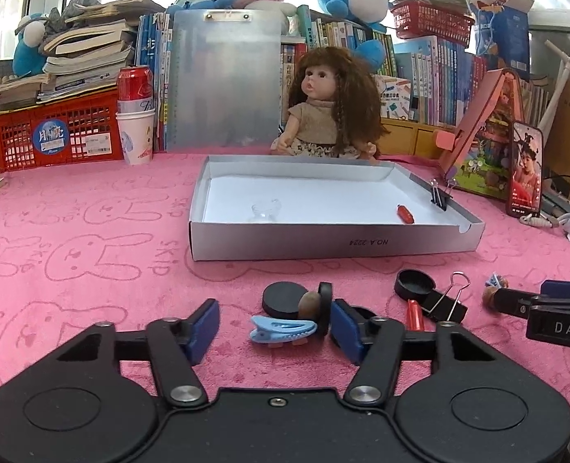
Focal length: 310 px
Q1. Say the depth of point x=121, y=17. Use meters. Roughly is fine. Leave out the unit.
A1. 0.44

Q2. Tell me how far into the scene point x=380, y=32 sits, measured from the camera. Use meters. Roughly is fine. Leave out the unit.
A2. 0.59

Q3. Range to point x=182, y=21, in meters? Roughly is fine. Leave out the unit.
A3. 0.49

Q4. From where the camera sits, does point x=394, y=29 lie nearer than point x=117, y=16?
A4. no

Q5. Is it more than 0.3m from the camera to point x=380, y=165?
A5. yes

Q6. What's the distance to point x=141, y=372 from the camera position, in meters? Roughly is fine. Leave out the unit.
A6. 0.15

